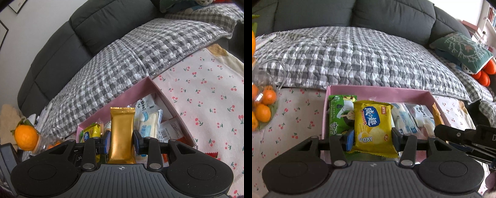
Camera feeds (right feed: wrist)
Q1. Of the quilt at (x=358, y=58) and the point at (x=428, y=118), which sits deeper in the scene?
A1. The quilt at (x=358, y=58)

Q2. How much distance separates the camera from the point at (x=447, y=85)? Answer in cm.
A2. 33.5 cm

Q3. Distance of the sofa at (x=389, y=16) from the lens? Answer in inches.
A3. 20.4 in

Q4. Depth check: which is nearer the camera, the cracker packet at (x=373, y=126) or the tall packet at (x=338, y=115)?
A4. The cracker packet

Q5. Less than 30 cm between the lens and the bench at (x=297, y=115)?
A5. Yes

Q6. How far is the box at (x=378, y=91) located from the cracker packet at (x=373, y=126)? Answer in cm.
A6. 11.2 cm

